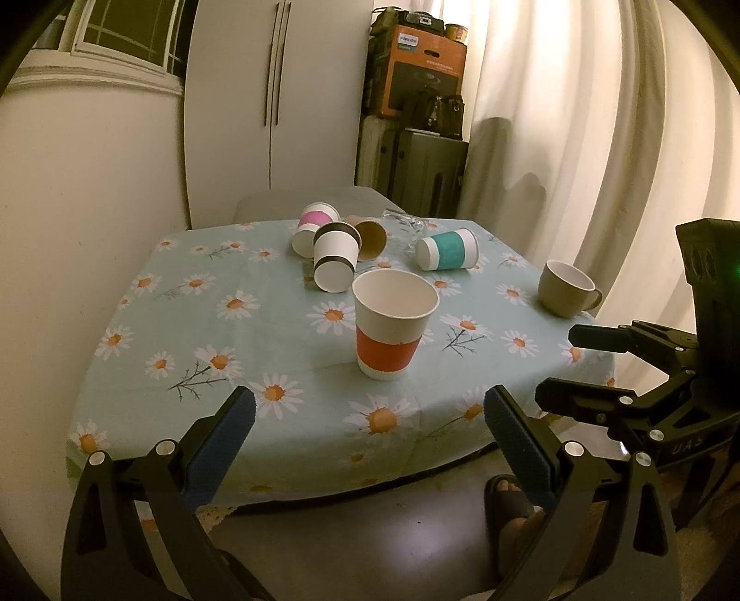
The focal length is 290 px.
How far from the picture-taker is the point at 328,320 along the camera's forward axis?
342mm

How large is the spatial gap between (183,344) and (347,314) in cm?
20.5

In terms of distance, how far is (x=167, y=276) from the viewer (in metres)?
0.38

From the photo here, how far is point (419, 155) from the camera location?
1.12 meters

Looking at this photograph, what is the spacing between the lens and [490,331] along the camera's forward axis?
1.167 ft

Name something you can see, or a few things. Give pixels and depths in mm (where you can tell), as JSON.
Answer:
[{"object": "beige mug", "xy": [566, 288], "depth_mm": 366}, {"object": "orange-red band", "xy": [389, 354]}, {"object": "white cupboard", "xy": [277, 107], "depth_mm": 1193}, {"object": "clear glass", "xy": [407, 224]}, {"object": "daisy-print cloth", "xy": [208, 323], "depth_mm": 309}]

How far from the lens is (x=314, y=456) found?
0.745ft

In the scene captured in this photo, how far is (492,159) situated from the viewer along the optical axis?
1.03 m

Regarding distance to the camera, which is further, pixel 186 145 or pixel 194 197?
pixel 194 197

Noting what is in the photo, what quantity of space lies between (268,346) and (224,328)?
6.7 cm

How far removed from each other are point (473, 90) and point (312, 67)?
2.802 ft

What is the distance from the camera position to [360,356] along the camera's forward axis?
0.896 ft

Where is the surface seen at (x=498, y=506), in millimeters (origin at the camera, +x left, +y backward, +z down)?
(-282, -476, 437)

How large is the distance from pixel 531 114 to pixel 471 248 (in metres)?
0.89

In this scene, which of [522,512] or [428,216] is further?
[428,216]

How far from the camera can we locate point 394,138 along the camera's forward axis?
3.839 feet

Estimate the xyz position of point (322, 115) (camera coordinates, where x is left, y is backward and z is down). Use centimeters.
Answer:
(27.2, -130.2, -107.2)

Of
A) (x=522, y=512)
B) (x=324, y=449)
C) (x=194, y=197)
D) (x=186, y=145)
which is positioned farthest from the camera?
(x=194, y=197)
